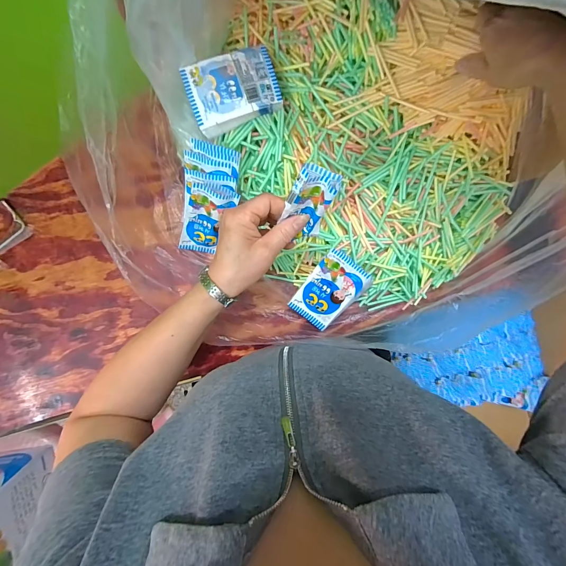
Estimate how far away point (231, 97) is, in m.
0.356
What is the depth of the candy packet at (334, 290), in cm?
44.9
